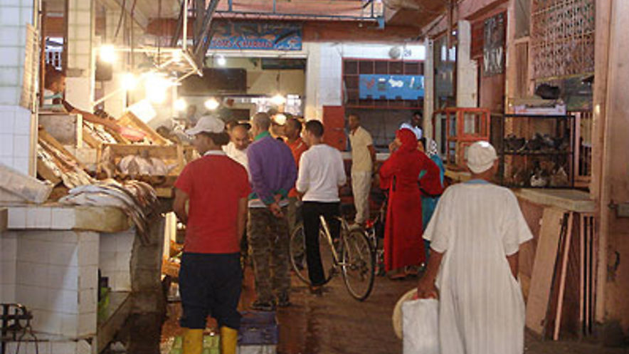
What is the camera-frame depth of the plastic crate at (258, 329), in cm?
640.6
